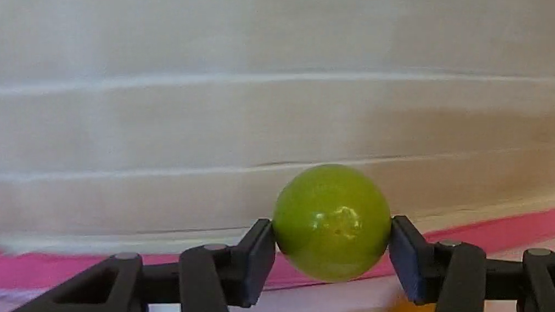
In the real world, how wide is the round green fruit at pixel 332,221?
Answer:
1.6 in
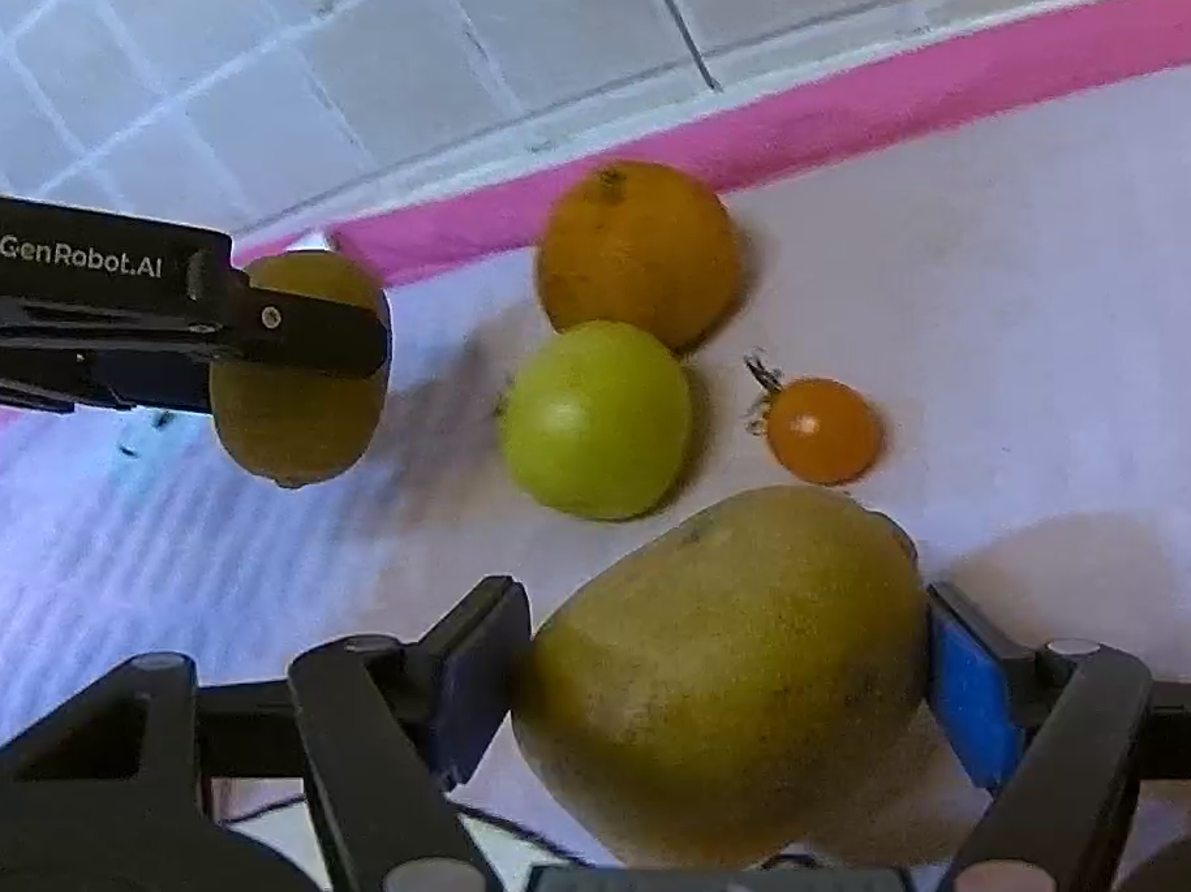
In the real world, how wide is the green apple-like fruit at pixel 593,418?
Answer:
1.9 in
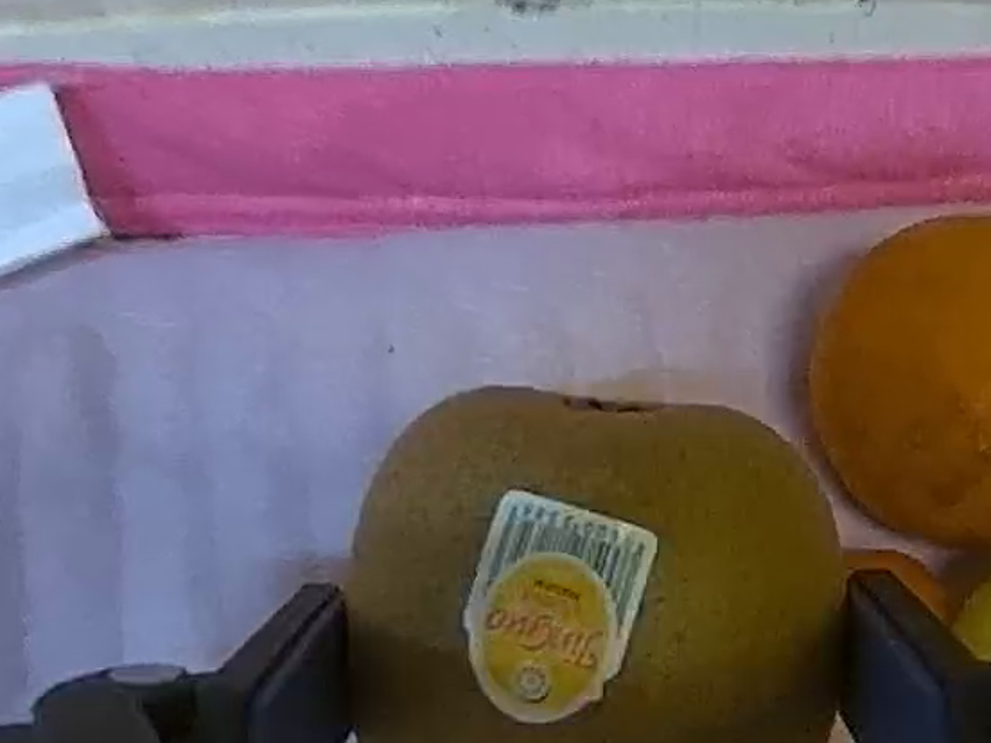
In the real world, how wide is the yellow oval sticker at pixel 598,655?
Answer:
0.5 in
